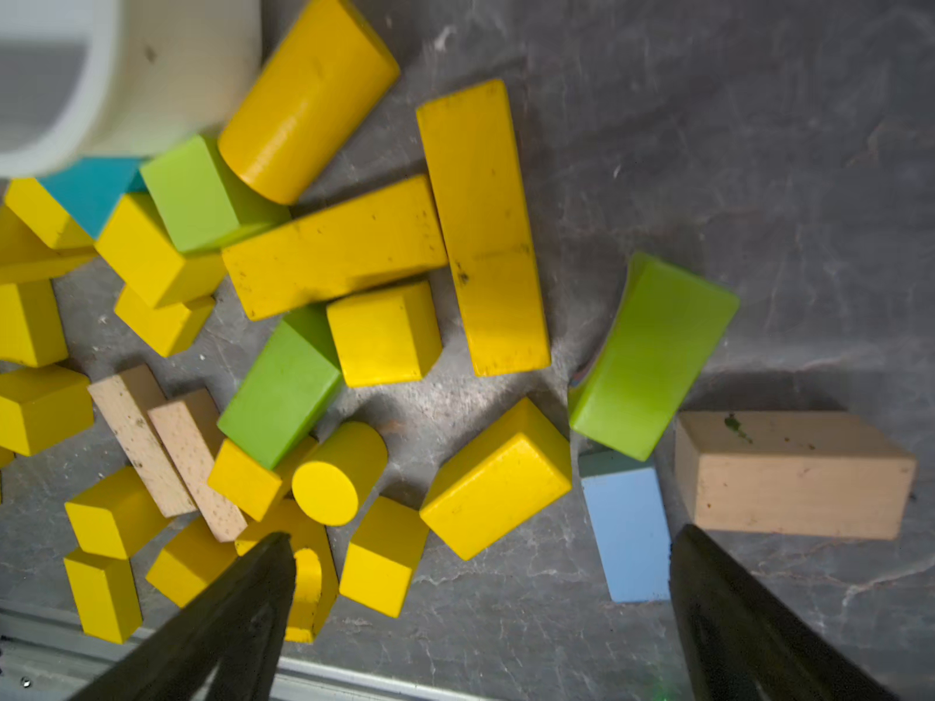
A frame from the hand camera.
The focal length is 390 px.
**Using the green block at (x=653, y=358) as the origin, is the yellow cube at (x=380, y=558) up or down along the image's vertical axis?**
down

**Determine which of the light blue block at (x=628, y=528) and the yellow block at (x=495, y=479) is farther from the gripper's fingertips and name it.**
light blue block

**Alignment check: must the tan block at (x=793, y=473) move left or right in the picture to be in line with the fixed gripper?**
left

**To put the green block at (x=653, y=358) at the tan block at (x=793, y=473), which way in the frame must it move? Answer with up or down.**
down

**To place the green block at (x=653, y=358) at the horizontal centre of the image, should we move it left or right?**
left

**Is the light blue block at (x=628, y=528) found to the left or right of the yellow cube at (x=380, y=558) in this wrist-cam image?**
right

